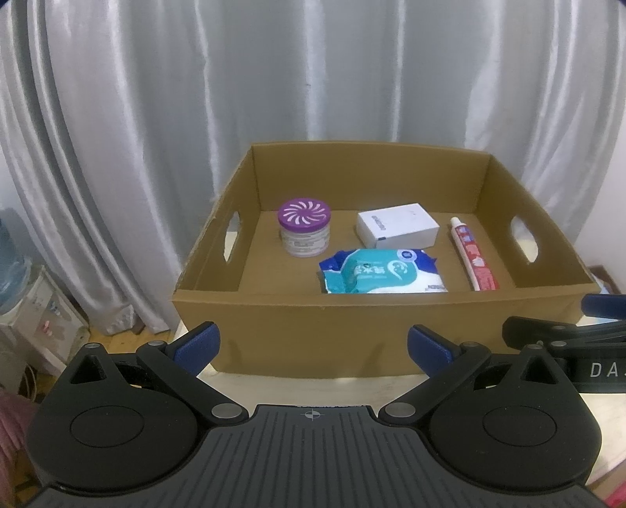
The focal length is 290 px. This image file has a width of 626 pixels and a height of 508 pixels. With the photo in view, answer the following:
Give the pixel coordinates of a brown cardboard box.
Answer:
(297,328)

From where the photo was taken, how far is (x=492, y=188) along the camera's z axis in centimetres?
35.0

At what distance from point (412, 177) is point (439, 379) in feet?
1.153

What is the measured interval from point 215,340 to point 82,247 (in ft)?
2.339

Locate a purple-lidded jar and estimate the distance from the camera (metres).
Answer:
(305,232), 0.324 metres

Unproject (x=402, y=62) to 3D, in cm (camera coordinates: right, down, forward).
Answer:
(11.1, -27.9, 31.9)

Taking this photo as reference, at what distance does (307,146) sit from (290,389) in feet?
0.941

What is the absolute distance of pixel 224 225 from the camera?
26.9 centimetres

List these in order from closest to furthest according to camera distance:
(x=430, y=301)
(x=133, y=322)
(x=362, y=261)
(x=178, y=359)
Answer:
(x=178, y=359), (x=430, y=301), (x=362, y=261), (x=133, y=322)

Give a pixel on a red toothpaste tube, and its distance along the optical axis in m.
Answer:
(473, 259), 0.316 m

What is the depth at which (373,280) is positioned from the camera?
0.841 ft

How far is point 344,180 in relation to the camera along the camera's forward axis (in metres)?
0.381

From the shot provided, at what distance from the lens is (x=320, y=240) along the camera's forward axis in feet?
1.112

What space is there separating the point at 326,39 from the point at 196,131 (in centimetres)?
24.9

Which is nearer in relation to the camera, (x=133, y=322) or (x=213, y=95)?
(x=213, y=95)

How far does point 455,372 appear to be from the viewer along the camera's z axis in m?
0.072

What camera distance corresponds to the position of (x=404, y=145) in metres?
0.347

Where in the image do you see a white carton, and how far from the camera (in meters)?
(397, 230), 0.335 meters

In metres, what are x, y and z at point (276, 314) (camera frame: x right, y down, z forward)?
(-0.029, 0.032, 0.177)

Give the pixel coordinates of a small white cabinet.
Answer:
(43,317)

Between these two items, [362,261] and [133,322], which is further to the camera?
[133,322]

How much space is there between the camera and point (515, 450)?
0.042 metres
